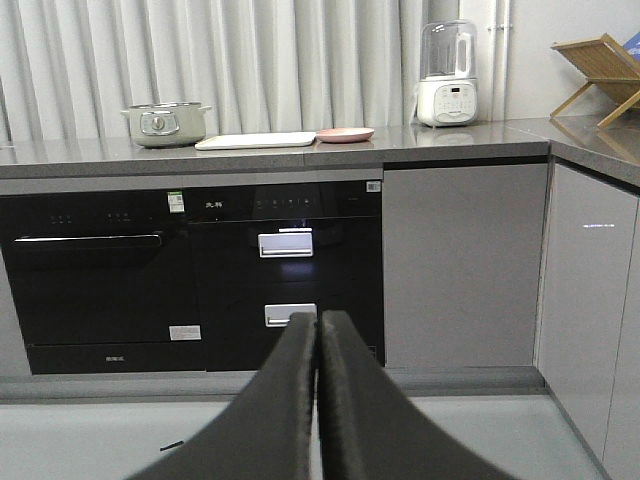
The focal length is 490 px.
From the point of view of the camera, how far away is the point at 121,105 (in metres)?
2.06

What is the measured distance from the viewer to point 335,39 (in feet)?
6.38

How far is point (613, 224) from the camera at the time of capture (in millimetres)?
1079

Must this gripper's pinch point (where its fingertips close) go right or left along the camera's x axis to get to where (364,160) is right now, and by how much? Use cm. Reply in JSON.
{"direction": "right", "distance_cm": 13.1}

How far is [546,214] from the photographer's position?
1.44m

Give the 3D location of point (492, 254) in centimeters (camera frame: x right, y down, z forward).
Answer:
(52.2, 8.4, 149.2)

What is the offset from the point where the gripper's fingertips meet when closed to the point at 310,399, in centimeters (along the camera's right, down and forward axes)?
(-0.1, -0.3, -4.3)

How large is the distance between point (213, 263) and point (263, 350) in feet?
1.08

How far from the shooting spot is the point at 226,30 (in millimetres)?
1924

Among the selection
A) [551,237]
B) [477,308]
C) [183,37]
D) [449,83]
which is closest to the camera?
[551,237]

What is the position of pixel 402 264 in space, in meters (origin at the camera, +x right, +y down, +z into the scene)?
(0.256, 0.117, 1.516)

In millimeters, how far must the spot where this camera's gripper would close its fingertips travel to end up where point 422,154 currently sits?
1332

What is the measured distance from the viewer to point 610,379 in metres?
1.12

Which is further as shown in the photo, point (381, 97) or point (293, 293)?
point (381, 97)

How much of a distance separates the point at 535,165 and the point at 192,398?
1312 mm

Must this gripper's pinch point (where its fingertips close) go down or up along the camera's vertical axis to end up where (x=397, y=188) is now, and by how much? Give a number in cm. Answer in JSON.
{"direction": "up", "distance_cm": 14.1}

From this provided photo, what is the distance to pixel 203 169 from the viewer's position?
4.647ft

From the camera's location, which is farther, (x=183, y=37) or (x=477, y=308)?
(x=183, y=37)

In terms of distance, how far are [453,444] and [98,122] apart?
2.29 metres

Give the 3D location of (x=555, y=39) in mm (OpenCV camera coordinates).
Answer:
(891, -706, 1876)

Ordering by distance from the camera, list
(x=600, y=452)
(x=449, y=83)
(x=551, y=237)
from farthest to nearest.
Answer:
(x=449, y=83), (x=551, y=237), (x=600, y=452)

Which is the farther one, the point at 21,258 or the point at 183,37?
the point at 183,37

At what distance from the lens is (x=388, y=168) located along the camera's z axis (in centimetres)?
142.8

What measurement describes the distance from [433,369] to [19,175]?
1.41 m

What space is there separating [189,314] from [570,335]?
1.10 metres

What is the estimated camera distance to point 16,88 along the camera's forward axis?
2058 mm

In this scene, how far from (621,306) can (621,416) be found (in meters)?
0.24
